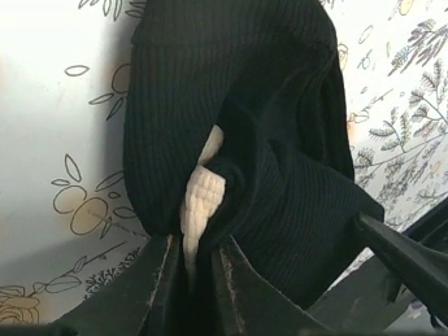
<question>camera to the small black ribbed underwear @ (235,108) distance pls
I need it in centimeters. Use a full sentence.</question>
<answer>The depth of the small black ribbed underwear @ (235,108) is 14.9cm.</answer>
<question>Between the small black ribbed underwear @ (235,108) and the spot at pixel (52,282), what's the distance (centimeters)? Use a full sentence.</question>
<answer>The distance from the small black ribbed underwear @ (235,108) to the spot at pixel (52,282) is 7.5cm.</answer>
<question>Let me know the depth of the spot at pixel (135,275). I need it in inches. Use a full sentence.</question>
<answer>The distance between the lens and the spot at pixel (135,275) is 4.0in.</answer>
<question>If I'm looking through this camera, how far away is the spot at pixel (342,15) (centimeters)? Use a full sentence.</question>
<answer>The z-distance from the camera to the spot at pixel (342,15) is 18.3cm.</answer>
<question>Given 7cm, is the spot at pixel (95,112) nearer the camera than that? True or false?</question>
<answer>false</answer>
